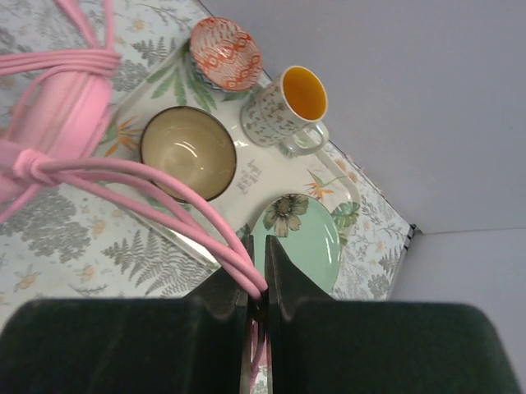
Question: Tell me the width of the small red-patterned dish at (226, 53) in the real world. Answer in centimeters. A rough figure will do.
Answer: 12 cm

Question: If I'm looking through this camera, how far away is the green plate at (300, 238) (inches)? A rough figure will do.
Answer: 22 in

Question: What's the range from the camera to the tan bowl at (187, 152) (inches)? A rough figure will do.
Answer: 19 in

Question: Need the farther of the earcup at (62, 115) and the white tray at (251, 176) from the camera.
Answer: the white tray

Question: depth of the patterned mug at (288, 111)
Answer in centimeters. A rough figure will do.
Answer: 45 cm

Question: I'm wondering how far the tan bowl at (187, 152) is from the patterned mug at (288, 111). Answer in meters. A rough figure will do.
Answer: 0.16 m

